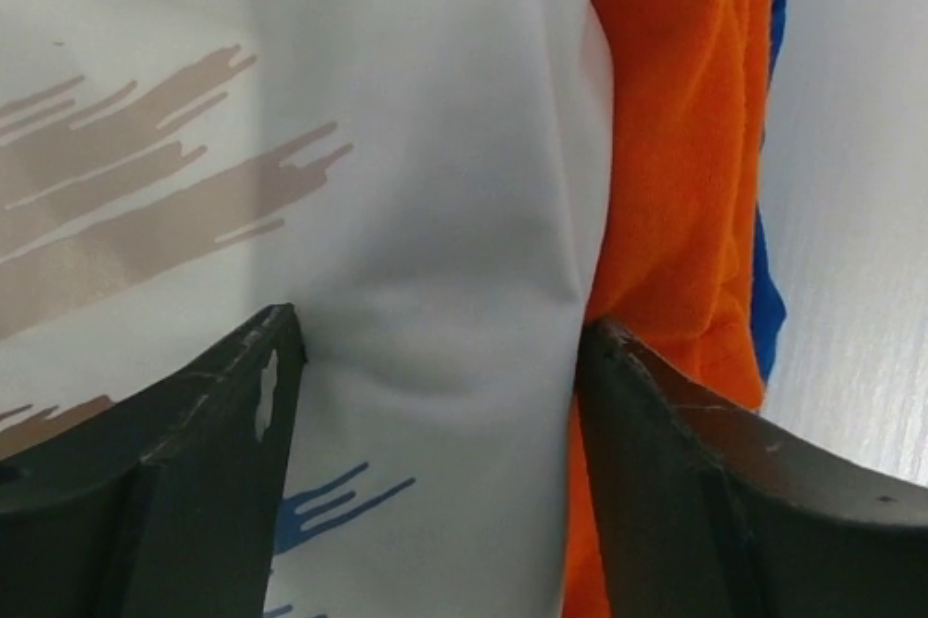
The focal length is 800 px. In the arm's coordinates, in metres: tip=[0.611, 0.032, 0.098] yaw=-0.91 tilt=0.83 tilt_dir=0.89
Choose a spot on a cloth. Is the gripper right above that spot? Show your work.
Cloth: at (119, 60)
Spot straight below the gripper: (431, 332)
Offset right in the image ≈ -0.055 m
Offset up in the image ≈ 0.049 m
Image right, in the arm's axes = (cos(yaw), sin(yaw)) = (cos(-0.91), sin(-0.91)) = (0.614, -0.790)
Image up, in the arm's axes = (-sin(yaw), cos(yaw)) = (0.790, 0.614)
Move = offset right * image right + offset up * image up = -0.055 * (0.614, -0.790) + 0.049 * (0.790, 0.614) = (0.005, 0.074) m
Goal = tip + move = (0.611, 0.032) + (0.005, 0.074) = (0.616, 0.106) m
Distance to move = sqrt(0.005^2 + 0.074^2) = 0.074 m
Lined up (within 0.02 m)? 0.074 >= 0.02, so no
